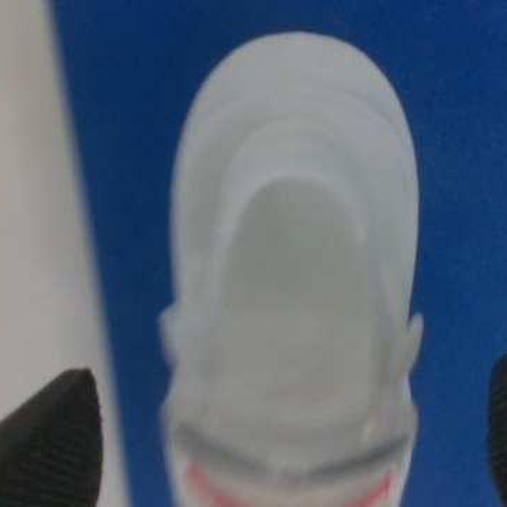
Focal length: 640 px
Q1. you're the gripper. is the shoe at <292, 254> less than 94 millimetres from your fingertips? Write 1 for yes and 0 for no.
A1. 1

